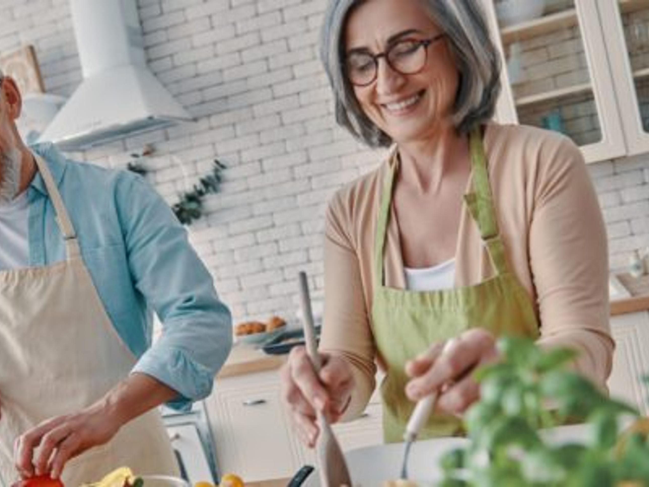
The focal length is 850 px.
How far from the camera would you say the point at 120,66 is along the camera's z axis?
3649 mm

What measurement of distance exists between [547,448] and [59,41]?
13.1ft

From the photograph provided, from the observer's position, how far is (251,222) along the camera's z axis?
3.86m

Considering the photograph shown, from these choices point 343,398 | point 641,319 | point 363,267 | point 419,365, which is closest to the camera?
point 419,365

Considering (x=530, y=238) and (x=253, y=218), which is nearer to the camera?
(x=530, y=238)

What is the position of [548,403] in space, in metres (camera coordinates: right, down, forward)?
(0.29, 0.21, 1.14)

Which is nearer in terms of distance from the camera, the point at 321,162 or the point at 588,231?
the point at 588,231

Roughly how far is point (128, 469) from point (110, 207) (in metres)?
0.67

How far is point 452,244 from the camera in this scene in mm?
1476

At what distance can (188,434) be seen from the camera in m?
3.26

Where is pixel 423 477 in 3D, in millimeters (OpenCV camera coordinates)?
(114, 272, 996)

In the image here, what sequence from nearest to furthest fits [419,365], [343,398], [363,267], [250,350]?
[419,365], [343,398], [363,267], [250,350]

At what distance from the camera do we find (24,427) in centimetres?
167

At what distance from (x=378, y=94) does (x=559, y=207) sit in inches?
13.7

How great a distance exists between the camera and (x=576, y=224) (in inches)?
51.8

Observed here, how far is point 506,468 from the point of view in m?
0.44

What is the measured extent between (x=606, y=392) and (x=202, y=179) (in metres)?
2.82

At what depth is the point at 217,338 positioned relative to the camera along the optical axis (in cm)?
155

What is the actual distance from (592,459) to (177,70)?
369 centimetres

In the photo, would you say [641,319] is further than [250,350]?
No

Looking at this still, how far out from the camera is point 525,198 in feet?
4.52

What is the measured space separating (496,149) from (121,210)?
0.73 metres

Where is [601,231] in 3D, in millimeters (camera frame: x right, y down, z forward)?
(423, -18, 1333)
